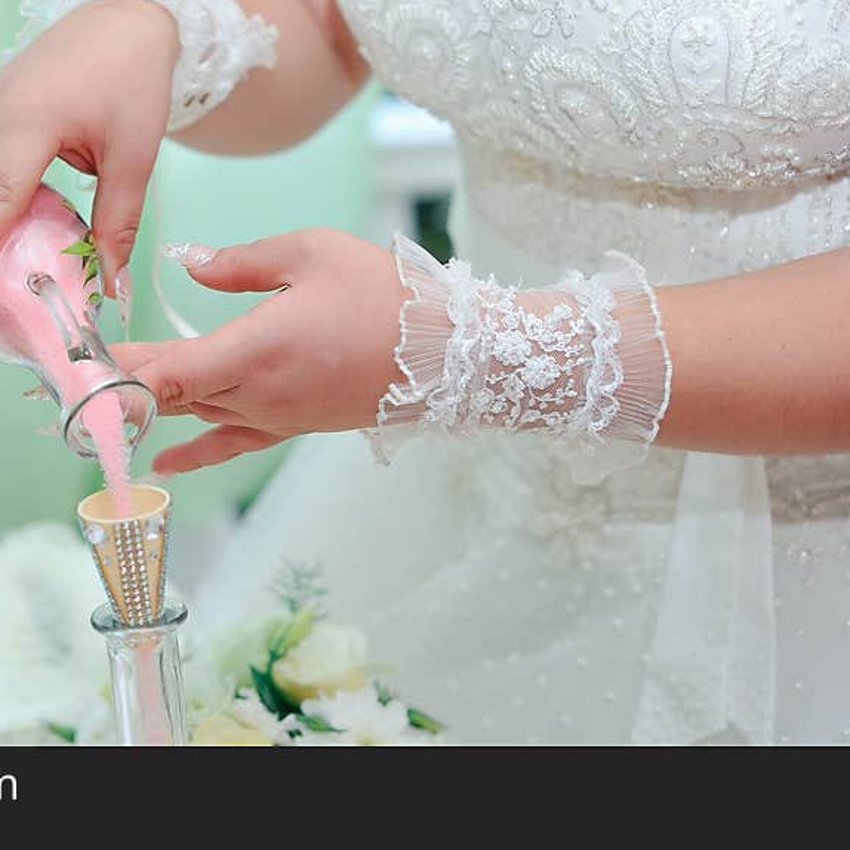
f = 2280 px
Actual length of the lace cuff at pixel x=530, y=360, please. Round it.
0.12 meters

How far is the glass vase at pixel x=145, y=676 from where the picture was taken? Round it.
0.95 meters

